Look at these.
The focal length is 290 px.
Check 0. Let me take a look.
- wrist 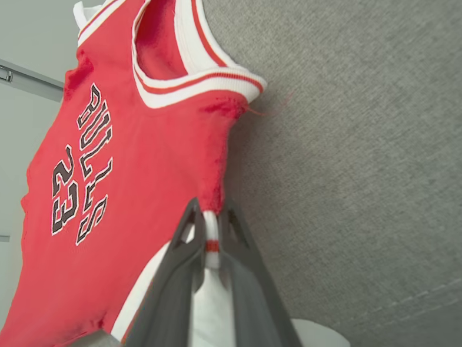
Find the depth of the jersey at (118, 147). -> Relative to the camera, the jersey at (118, 147) sits at a depth of 215 mm.
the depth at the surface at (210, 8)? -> Looking through the camera, the surface at (210, 8) is about 179 mm away.
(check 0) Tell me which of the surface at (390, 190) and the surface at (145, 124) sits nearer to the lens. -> Of the surface at (390, 190) and the surface at (145, 124), the camera is closer to the surface at (390, 190).
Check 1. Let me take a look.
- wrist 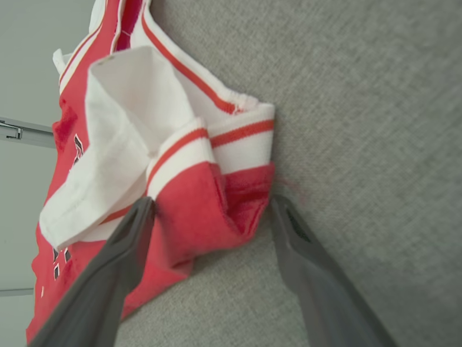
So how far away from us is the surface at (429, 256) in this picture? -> In camera coordinates, the surface at (429, 256) has a depth of 72 mm.
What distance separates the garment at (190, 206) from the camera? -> The garment at (190, 206) lies at roughly 97 mm from the camera.
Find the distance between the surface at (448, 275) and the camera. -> Seen from the camera, the surface at (448, 275) lies at a depth of 70 mm.
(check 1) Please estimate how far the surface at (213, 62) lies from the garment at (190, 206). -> Measured in 3D, the distance from the surface at (213, 62) to the garment at (190, 206) is 61 mm.
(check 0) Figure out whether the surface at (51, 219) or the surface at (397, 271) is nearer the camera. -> In the depth comparison of the surface at (397, 271) and the surface at (51, 219), the closer one is the surface at (397, 271).
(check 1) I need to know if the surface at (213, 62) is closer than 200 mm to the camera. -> Yes
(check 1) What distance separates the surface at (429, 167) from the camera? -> The surface at (429, 167) sits 71 mm from the camera.
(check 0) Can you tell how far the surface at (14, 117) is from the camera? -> The surface at (14, 117) appears at a camera distance of 748 mm.
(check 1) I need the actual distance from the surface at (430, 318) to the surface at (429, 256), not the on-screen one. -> A straight line from the surface at (430, 318) to the surface at (429, 256) would be 16 mm long.
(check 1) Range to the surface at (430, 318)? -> The surface at (430, 318) appears at a camera distance of 73 mm.
